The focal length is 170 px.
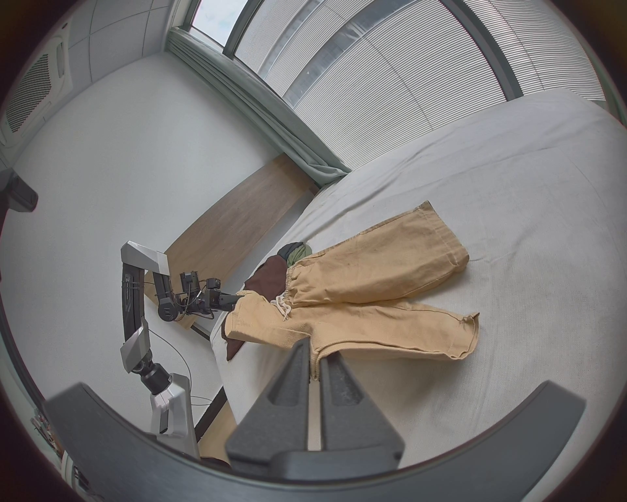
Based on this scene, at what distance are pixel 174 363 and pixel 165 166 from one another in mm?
1307

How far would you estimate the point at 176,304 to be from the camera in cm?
40.9

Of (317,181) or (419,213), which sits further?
(317,181)

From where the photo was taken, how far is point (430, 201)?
14.15 inches

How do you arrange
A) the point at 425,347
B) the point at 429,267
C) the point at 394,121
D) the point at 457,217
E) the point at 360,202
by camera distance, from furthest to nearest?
the point at 394,121
the point at 360,202
the point at 457,217
the point at 429,267
the point at 425,347

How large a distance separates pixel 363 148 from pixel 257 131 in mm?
908

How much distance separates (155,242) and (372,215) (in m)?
1.162

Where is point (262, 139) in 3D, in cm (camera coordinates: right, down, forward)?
(-42.9, -96.5, 127.1)

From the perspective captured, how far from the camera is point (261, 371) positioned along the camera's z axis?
352mm

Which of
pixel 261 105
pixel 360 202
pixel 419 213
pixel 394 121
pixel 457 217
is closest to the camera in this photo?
pixel 457 217

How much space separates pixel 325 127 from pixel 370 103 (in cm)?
38.6

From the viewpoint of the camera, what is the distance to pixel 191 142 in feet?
3.112

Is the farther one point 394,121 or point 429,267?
point 394,121

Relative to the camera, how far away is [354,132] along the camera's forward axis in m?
1.039

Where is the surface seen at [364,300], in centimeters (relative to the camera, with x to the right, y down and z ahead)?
(9.5, 8.8, 29.4)

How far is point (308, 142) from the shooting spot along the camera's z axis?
3.864ft

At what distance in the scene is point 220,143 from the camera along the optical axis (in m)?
1.073

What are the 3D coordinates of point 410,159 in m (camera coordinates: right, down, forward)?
(0.431, -0.403, 0.624)

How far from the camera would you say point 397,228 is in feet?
1.187

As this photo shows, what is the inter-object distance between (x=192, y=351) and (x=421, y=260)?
1.309 meters

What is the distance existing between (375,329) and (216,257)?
99.7 cm

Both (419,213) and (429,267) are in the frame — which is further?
(419,213)

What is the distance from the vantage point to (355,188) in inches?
32.92
